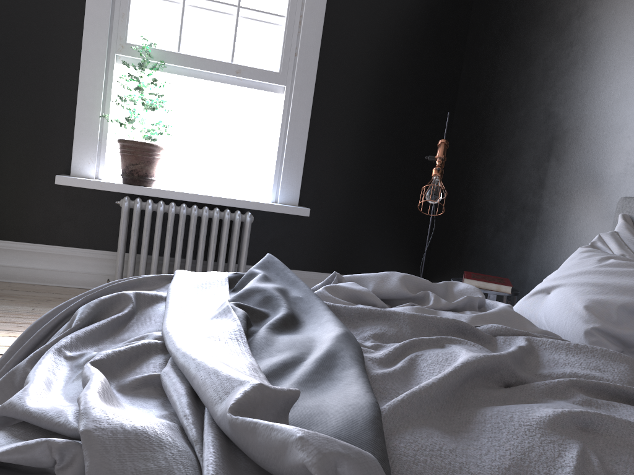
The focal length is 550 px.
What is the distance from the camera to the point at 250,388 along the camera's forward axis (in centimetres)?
92

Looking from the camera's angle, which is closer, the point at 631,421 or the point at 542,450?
the point at 542,450

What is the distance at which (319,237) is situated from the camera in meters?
5.01

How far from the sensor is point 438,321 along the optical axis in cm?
183

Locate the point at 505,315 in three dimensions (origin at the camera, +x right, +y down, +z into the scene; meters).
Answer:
(0.69, 0.25, 2.02)

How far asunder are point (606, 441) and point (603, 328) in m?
1.11

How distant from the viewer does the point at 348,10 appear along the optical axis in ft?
15.6

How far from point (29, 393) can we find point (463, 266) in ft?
13.3

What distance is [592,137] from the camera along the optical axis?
3.38 m

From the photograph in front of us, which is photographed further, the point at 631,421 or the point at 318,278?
the point at 318,278

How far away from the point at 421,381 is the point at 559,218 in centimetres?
260

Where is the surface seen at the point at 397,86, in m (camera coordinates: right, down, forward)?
(0.73, -1.46, 4.97)

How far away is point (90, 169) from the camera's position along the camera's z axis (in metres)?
4.32

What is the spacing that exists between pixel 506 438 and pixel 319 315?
0.72 m

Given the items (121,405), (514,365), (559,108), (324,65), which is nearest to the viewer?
(121,405)

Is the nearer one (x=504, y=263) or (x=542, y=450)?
(x=542, y=450)

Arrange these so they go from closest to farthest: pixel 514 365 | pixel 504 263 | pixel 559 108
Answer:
pixel 514 365 < pixel 559 108 < pixel 504 263

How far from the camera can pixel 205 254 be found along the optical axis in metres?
4.78

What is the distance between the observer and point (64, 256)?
14.7 feet

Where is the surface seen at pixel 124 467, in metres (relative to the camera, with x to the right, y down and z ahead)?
(-0.28, 0.31, 0.79)

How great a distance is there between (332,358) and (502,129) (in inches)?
141

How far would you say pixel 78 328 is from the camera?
1.53 metres

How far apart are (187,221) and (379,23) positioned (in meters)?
2.42
